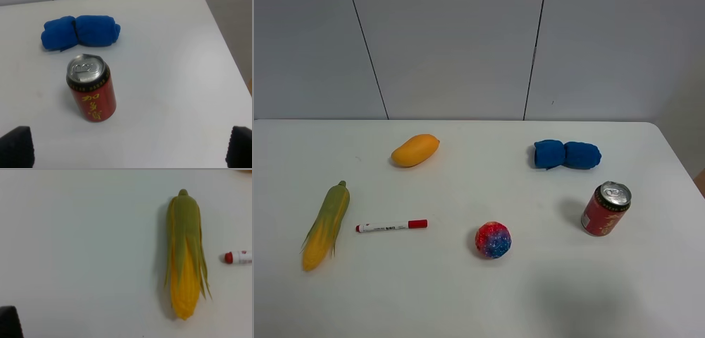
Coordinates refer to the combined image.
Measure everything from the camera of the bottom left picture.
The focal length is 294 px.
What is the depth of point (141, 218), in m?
0.46
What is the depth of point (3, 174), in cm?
54.3
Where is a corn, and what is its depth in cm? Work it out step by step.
Position in the image: (184, 260)
Endpoints: (167, 256), (203, 252)
Apparent span = √((203 − 167)² + (256 − 252)²) = 36 px
Actual span ≈ 4.6 cm
Depth = focal length × actual span / apparent span = 294 × 4.6 / 36 = 37.6 cm
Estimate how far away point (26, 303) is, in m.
0.37
